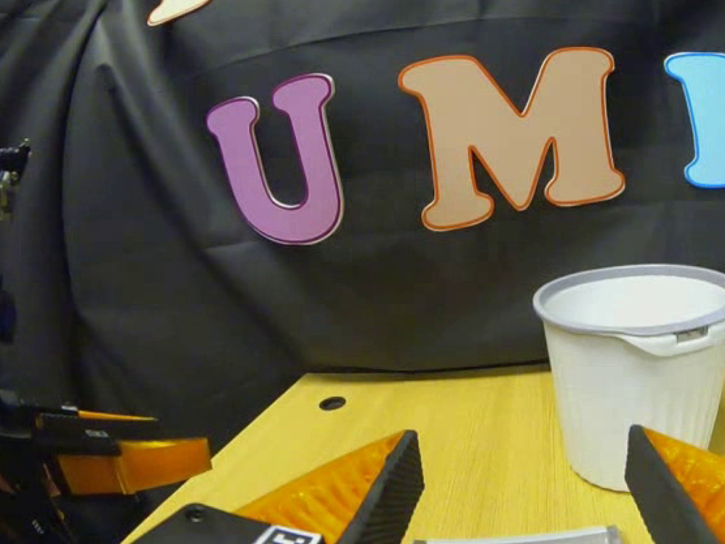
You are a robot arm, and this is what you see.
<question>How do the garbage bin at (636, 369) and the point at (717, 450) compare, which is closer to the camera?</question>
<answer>the garbage bin at (636, 369)</answer>
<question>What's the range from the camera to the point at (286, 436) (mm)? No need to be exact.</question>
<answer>708 mm</answer>
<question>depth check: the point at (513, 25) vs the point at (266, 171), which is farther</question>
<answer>the point at (266, 171)</answer>
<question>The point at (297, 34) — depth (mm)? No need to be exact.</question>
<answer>614 mm</answer>
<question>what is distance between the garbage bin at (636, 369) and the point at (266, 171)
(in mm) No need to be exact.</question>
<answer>660 mm</answer>
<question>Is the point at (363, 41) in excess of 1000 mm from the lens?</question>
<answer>no</answer>
